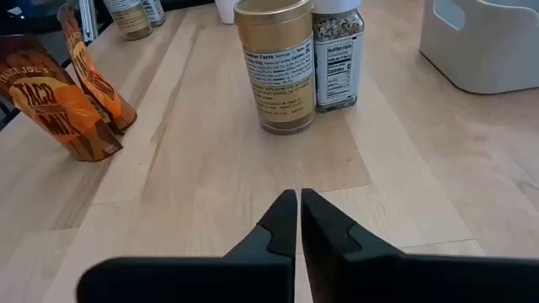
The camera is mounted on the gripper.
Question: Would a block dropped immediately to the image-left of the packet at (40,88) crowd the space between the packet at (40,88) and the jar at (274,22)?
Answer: No.

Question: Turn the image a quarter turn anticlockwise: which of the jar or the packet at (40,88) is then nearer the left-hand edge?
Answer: The jar.

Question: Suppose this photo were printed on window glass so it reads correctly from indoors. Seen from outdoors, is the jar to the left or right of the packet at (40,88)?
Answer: Left.

